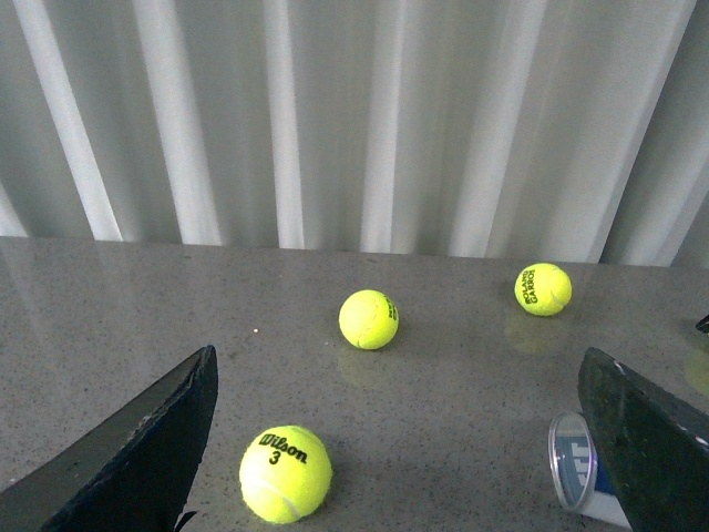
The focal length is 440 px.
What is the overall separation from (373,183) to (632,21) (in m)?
0.377

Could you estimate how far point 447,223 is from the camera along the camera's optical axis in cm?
70.7

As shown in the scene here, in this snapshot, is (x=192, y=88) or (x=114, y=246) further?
(x=114, y=246)

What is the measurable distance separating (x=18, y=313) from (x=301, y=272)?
358 millimetres

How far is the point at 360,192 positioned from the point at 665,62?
422 millimetres

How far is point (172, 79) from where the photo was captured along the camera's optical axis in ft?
1.861

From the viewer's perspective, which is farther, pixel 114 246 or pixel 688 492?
pixel 114 246

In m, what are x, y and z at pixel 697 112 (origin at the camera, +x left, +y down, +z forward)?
(-0.460, -0.214, 0.587)

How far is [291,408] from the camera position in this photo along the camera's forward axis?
43.3cm

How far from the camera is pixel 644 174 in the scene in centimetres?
65.5

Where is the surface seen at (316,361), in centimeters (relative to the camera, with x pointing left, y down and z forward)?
(4.2, 9.9, 49.1)

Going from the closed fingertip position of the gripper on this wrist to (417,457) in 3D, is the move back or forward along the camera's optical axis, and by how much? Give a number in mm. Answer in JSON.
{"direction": "forward", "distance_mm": 291}

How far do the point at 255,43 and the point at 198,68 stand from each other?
8.0cm

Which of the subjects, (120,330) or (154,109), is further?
(154,109)

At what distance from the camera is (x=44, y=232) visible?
73.7cm

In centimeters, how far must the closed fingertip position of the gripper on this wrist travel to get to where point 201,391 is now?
4.2

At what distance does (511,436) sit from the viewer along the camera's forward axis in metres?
0.418

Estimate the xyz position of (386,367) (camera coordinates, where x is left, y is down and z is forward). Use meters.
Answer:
(-0.035, 0.105, 0.489)

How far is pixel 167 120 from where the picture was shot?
60.1 centimetres

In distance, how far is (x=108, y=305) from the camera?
0.561 m

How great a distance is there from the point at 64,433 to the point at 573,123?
0.707 meters

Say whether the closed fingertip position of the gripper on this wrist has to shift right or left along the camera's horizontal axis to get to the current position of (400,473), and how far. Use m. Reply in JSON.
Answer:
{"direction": "right", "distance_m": 0.031}

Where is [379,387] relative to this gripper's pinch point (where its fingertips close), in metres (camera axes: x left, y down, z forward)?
(-0.018, 0.099, 0.362)

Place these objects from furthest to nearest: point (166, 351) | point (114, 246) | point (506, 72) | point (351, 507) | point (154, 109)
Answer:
1. point (114, 246)
2. point (154, 109)
3. point (506, 72)
4. point (166, 351)
5. point (351, 507)

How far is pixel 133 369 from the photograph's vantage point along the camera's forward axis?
0.465 metres

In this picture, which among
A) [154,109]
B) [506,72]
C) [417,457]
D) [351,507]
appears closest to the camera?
[351,507]

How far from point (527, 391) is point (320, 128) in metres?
0.429
